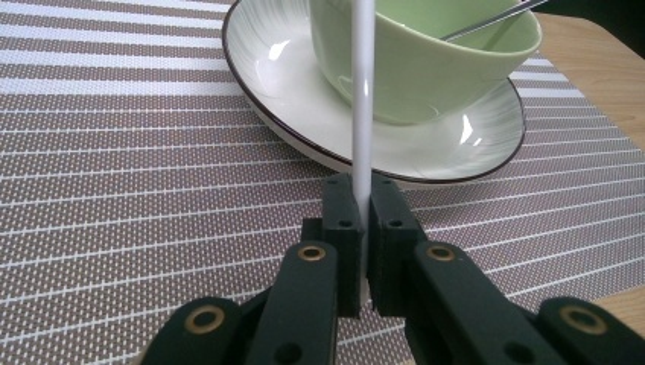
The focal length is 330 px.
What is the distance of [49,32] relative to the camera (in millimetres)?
183

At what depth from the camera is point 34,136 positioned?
145 mm

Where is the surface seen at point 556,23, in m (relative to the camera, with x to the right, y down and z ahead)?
(0.278, -0.190, 0.391)

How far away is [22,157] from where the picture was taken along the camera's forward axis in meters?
0.138

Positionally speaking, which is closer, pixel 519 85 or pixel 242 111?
pixel 242 111

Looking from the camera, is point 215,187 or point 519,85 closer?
point 215,187

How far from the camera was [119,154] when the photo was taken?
149mm

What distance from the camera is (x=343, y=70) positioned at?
16.1 centimetres

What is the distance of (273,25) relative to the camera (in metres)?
0.211

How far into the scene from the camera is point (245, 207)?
0.149 m

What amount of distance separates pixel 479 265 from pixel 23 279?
0.187 metres

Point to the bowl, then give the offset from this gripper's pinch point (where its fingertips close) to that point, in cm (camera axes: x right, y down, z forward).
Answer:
[426, 69], offset (3.4, -5.5, 2.5)

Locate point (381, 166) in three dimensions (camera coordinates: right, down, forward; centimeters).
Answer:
(3.0, -0.8, 17.2)

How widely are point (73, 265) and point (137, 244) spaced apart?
0.021m

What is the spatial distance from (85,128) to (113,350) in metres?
0.102

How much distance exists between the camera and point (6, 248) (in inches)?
4.61

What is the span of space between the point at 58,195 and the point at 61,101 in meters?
0.056
